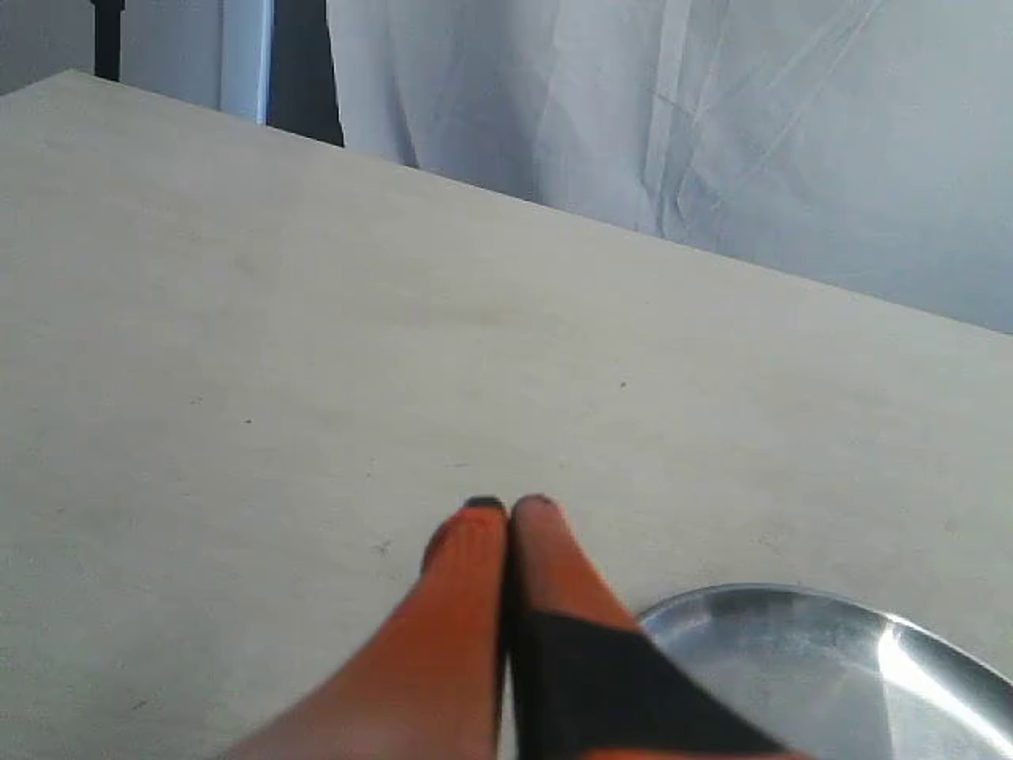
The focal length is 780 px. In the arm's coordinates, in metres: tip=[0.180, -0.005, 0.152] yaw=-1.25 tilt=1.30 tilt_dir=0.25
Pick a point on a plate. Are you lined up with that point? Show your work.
Plate: at (822, 649)
Going straight down, the gripper lands: below the image
Gap right in the image ≈ 0.175 m
Gap up in the image ≈ 0.107 m
Image right, in the arm's axes = (cos(yaw), sin(yaw)) = (cos(-1.25), sin(-1.25)) = (0.315, -0.949)
Image up, in the arm's axes = (-sin(yaw), cos(yaw)) = (0.949, 0.315)
Move = gap right × image right + gap up × image up = 0.175 × (0.315, -0.949) + 0.107 × (0.949, 0.315) = (0.157, -0.132) m
Target = tip + move = (0.180, -0.005) + (0.157, -0.132) = (0.337, -0.137) m
Length of the move = √(0.157² + (-0.132)²) = 0.205 m
Lined up (within 0.02 m)? 0.205 ≥ 0.02, so no
